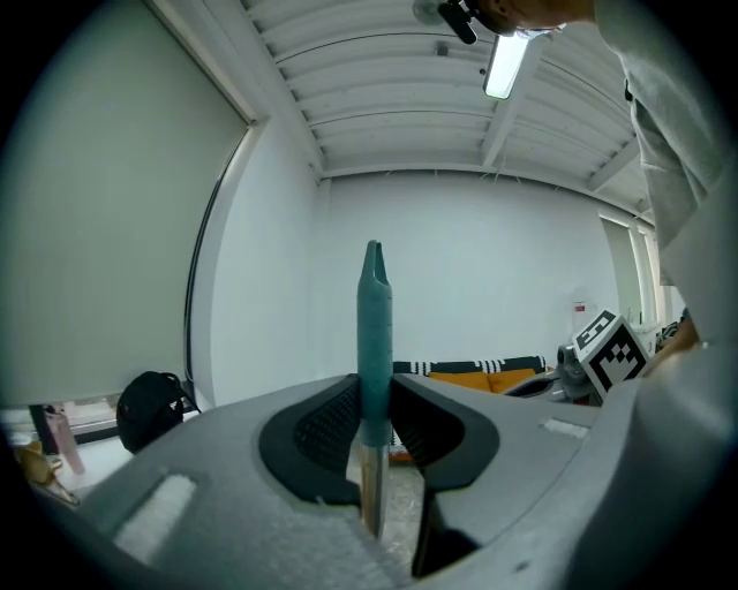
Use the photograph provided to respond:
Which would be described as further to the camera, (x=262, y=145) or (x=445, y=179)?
(x=445, y=179)

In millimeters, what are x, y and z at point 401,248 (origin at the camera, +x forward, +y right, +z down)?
(1683, 304, -433)

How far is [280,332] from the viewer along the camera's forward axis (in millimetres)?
1270

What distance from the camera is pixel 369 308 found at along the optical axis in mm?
93

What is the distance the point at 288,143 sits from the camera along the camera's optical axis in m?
1.21

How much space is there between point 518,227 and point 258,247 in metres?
2.47

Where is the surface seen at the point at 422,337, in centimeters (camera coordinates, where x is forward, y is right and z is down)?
(154.6, 47.5, 41.7)

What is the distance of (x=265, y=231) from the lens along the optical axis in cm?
110.6

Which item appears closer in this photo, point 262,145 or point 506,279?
point 262,145

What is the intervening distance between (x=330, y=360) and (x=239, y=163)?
1818 millimetres

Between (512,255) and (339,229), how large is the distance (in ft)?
6.09

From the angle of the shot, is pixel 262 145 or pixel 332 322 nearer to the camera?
pixel 262 145

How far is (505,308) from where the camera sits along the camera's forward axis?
1456mm

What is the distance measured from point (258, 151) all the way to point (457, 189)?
1.92 meters

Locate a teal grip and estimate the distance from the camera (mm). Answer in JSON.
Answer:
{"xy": [374, 310], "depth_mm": 92}

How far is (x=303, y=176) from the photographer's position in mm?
1524

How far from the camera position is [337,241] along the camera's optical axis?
1.79m

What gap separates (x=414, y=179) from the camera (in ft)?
5.78
